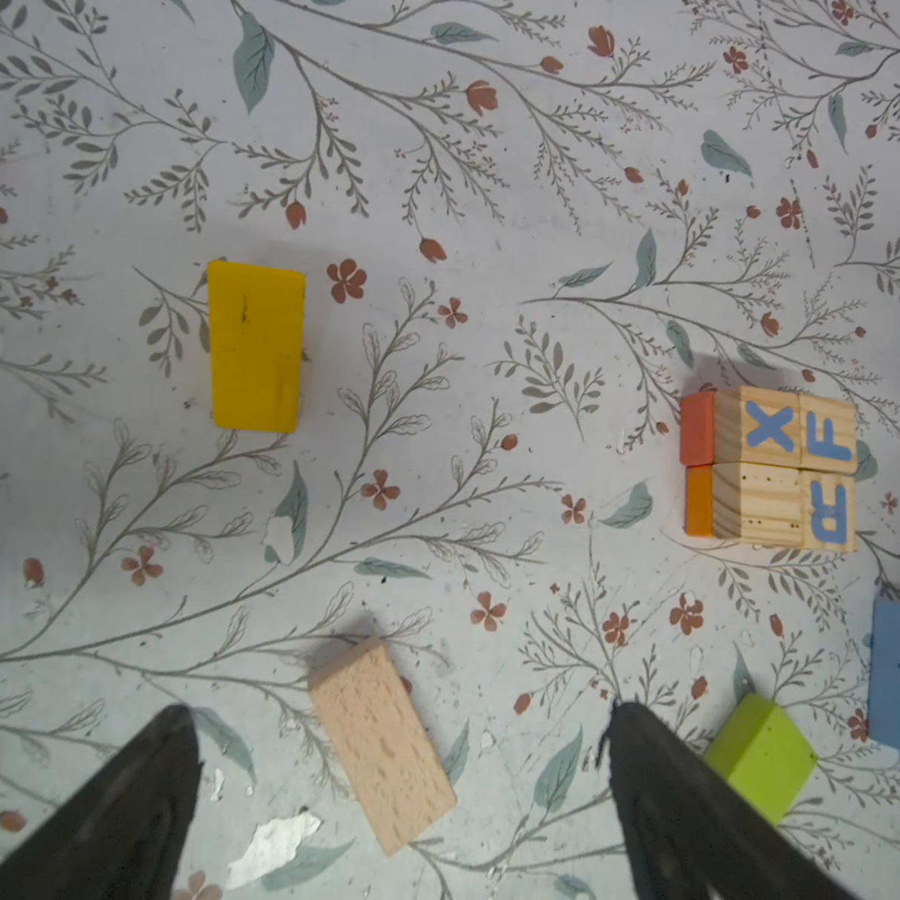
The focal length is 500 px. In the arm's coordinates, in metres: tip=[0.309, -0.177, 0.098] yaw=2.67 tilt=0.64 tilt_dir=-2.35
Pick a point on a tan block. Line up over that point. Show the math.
Tan block: pixel (382, 745)
Where the gripper would land: (347, 629)
Error right in the image ≈ 0.012 m
Error up in the image ≈ -0.034 m
Image right, in the arm's axes = (cos(yaw), sin(yaw)) = (cos(2.67), sin(2.67)) = (-0.891, 0.454)
Image up, in the arm's axes = (-sin(yaw), cos(yaw)) = (-0.454, -0.891)
Move = error right · image right + error up · image up = 0.012 · (-0.891, 0.454) + (-0.034) · (-0.454, -0.891) = (0.005, 0.036) m
New position = tip + move = (0.309, -0.177) + (0.005, 0.036) = (0.314, -0.141) m
Distance to move = √(0.005² + 0.036²) = 0.036 m
Lined up before moving (within 0.02 m)? 0.036 ≥ 0.02, so no
